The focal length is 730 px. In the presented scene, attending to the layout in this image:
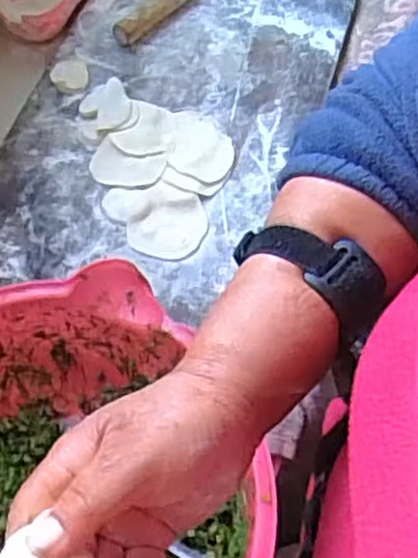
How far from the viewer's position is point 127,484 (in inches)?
12.24

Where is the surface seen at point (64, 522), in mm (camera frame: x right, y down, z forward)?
(-60, 100, 306)

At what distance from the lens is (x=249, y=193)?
0.688 m

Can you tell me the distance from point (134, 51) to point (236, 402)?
544mm

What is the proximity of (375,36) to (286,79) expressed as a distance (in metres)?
0.134

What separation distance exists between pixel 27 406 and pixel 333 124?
33.7 cm

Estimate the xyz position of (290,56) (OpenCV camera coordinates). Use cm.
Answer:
(8.7, -24.3, 78.8)

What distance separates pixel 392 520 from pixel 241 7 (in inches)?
26.60

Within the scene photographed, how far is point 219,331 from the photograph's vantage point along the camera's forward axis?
0.360 meters

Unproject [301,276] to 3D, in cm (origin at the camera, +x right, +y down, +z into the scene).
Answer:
(4.6, -0.2, 37.6)

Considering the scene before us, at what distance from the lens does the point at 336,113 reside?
411 mm

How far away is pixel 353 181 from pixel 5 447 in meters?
0.339

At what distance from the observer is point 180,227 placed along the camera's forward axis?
659mm

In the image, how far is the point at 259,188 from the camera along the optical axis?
0.691 m

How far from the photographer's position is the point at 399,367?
0.316 m

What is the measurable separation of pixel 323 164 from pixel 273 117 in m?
0.353

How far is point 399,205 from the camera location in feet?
1.276

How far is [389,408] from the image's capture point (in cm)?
31.2
